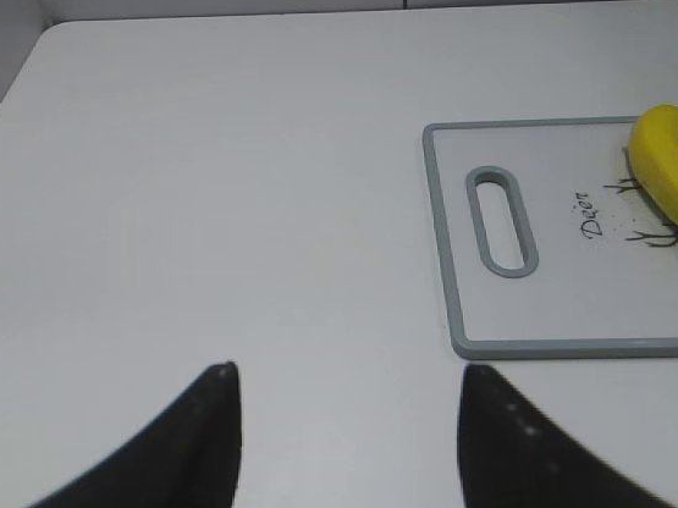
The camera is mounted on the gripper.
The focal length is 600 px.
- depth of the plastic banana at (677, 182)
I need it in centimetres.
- Roughly 42.0 cm.
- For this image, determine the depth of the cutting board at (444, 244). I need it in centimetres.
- Its depth is about 43.4 cm.
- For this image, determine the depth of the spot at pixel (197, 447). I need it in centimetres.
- 9.0 cm, roughly.
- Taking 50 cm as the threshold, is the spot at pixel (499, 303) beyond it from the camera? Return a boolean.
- false
